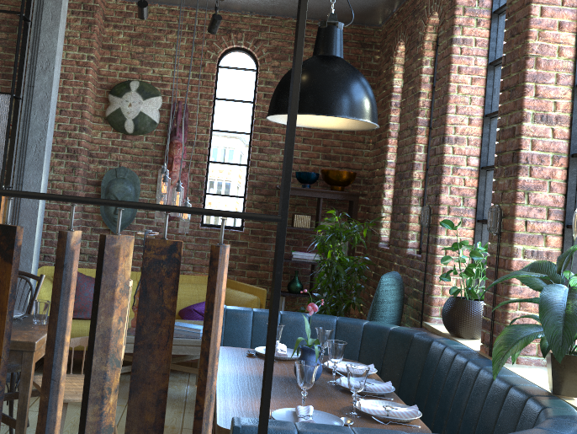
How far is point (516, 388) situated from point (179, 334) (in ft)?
8.87

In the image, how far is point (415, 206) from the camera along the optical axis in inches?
221

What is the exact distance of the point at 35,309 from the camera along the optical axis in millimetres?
3849

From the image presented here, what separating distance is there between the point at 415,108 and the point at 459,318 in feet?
6.42

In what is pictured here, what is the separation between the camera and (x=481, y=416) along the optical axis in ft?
10.9

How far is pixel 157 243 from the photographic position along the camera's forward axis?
3.74 ft

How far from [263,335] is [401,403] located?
1.36m

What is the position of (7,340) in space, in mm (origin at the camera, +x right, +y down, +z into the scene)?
(-425, 186, 1111)

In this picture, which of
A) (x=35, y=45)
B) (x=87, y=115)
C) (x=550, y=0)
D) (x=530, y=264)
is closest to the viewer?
(x=530, y=264)

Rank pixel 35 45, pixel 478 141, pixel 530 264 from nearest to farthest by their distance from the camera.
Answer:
1. pixel 530 264
2. pixel 478 141
3. pixel 35 45

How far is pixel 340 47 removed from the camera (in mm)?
3401

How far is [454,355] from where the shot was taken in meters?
3.87

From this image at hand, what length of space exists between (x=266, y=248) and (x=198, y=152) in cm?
112

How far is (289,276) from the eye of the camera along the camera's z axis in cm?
714

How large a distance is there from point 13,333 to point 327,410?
1.58 m

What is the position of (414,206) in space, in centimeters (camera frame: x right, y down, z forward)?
(93, -8, 560)

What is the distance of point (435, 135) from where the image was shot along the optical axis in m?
5.07

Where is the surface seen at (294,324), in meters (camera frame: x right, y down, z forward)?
(0.04, 0.64, 4.56)

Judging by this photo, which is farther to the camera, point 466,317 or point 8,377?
point 8,377

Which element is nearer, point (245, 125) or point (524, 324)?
point (524, 324)

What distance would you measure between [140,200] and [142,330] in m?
5.97

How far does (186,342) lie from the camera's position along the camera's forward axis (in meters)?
5.17
